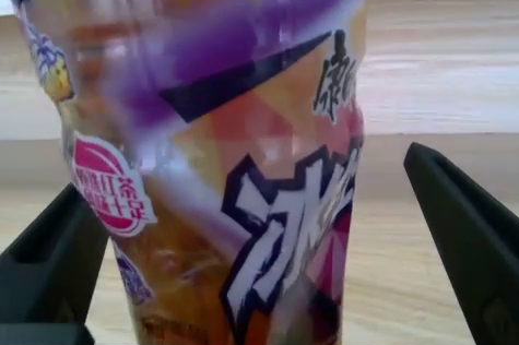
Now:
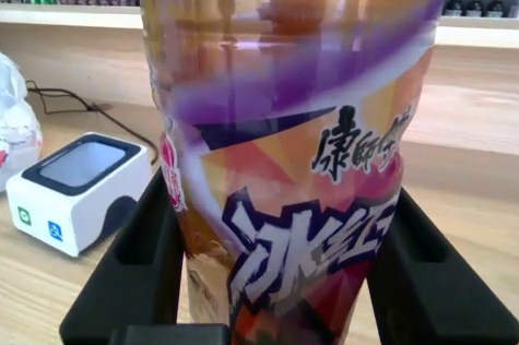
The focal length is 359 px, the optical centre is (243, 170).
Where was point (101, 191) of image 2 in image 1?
out of view
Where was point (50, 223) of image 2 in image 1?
out of view
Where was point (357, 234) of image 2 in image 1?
on the gripper
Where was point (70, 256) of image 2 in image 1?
out of view
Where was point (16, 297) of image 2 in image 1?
out of view
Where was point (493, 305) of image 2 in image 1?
on the gripper
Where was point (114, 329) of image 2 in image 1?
on the gripper
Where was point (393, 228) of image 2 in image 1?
on the gripper
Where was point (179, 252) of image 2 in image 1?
on the gripper
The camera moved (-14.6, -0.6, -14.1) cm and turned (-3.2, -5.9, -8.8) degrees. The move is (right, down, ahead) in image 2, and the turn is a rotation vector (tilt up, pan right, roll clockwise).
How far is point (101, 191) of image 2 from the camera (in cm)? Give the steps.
Match in image 1: out of view, so can't triangulate
Estimated depth ≈ 34.0 cm
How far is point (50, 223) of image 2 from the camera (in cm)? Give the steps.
Match in image 1: out of view, so can't triangulate
Estimated depth ≈ 33.0 cm
